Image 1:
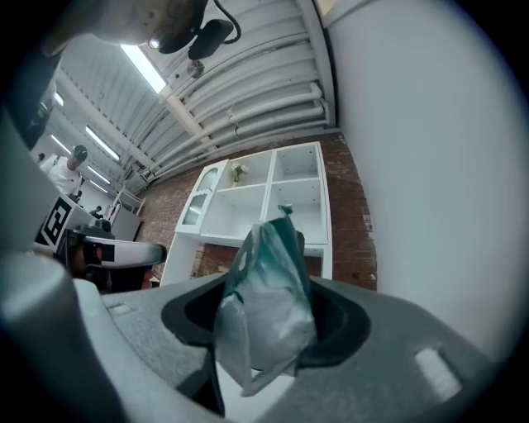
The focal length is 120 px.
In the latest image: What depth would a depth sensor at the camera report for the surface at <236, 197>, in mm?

Approx. 910 mm.

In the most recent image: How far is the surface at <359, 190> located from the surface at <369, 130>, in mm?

Approx. 450 mm.

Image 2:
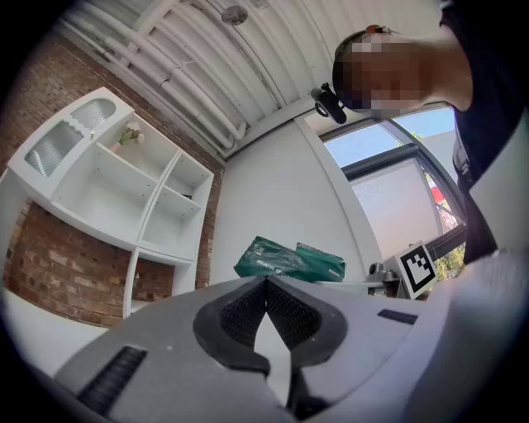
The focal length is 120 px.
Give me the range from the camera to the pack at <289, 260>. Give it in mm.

Approx. 188 mm.

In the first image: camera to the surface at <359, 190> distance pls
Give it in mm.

Approx. 831 mm.

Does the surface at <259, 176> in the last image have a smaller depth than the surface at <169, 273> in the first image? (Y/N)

N.

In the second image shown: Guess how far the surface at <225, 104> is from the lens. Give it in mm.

Approx. 1316 mm.

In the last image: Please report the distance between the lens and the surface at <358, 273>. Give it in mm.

Approx. 481 mm.

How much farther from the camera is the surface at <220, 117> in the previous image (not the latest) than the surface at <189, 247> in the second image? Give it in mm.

993 mm.

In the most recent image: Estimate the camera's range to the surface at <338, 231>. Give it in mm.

Approx. 627 mm.

